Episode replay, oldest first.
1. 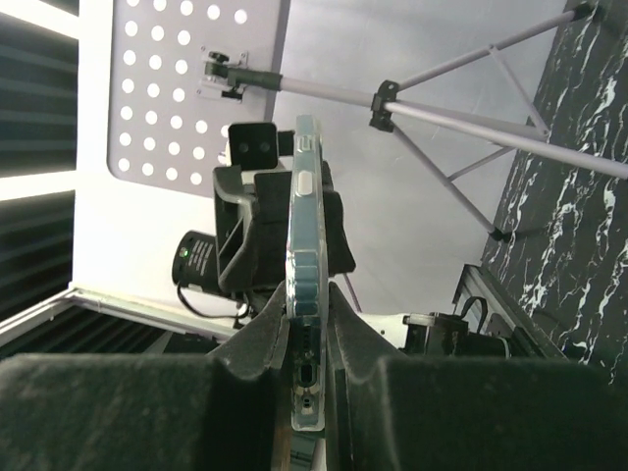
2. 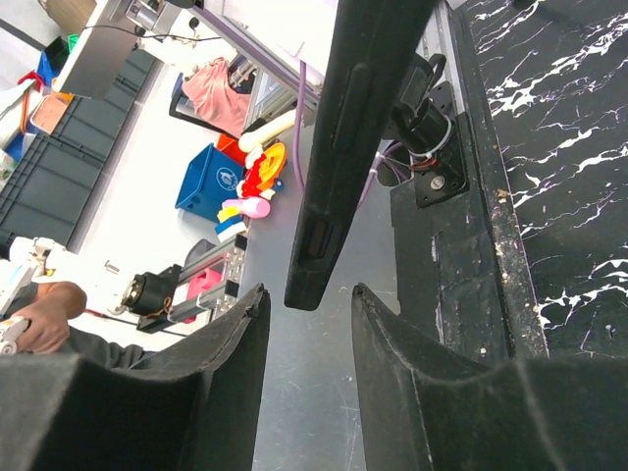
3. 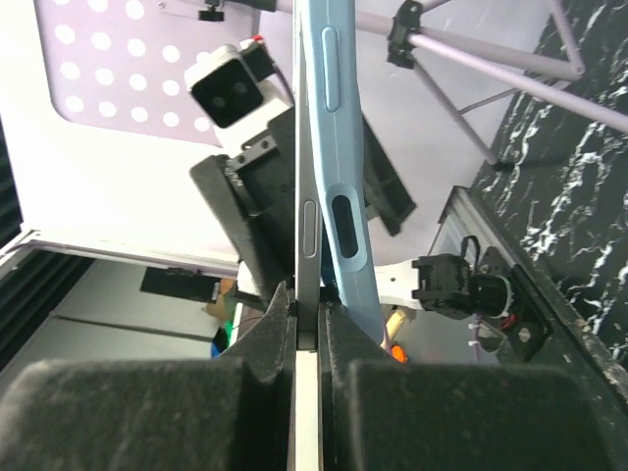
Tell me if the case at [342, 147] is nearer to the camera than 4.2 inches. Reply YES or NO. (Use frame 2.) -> YES
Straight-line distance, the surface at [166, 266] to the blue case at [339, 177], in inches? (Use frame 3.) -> ~33.9 inches
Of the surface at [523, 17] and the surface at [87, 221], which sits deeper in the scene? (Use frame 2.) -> the surface at [87, 221]
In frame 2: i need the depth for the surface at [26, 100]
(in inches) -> ~79.4 inches
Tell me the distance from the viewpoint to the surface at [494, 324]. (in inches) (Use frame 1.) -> ~24.3 inches
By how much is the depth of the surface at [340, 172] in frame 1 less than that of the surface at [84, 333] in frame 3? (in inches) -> 92.5 inches
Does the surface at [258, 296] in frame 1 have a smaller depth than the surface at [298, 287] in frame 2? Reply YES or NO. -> NO
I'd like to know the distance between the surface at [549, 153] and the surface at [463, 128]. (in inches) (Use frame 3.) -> ~4.9 inches
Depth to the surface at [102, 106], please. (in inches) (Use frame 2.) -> ~89.6 inches
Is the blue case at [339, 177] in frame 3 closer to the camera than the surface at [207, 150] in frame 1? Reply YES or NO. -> YES
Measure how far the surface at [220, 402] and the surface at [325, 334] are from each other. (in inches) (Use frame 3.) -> ~2.5 inches
